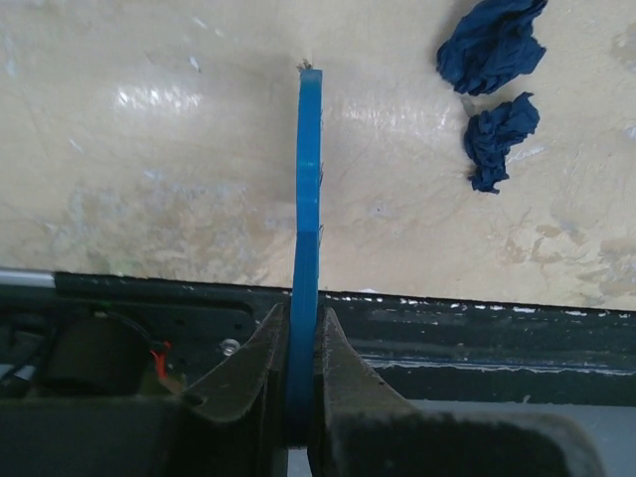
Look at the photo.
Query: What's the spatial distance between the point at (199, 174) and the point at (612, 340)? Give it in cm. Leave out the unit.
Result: 35.6
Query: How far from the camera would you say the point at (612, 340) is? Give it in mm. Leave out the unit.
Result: 352
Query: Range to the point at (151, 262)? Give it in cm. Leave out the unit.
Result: 28.5
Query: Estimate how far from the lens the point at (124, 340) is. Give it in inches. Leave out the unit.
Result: 11.0
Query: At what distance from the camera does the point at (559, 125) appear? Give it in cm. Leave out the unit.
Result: 24.4
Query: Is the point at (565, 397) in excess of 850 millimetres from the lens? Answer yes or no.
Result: no
